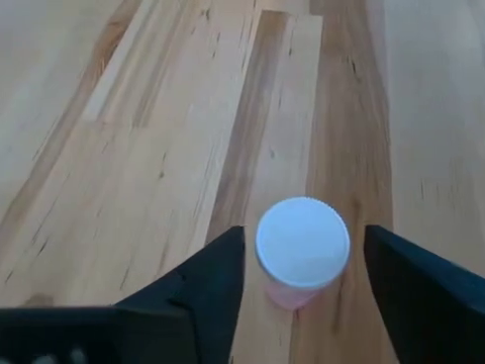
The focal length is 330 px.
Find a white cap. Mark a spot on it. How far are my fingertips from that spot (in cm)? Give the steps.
Where the fingertips would meet: pixel (309, 238), depth ~ 10.9 cm
White cap: pixel (303, 236), depth ~ 9.0 cm
Ahead = object depth - fingertip depth = 9.0 - 10.9 = -1.9 cm
Right of the fingertips ~ -0.3 cm
Down from the fingertips ~ -0.4 cm
Total distance = sqrt(ahead**2 + right**2 + down**2) = sqrt((-1.9)**2 + (-0.3)**2 + (-0.4)**2) = 2.0 cm
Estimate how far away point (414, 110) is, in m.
0.191
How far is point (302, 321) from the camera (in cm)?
13.6
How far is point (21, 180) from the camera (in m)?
0.164
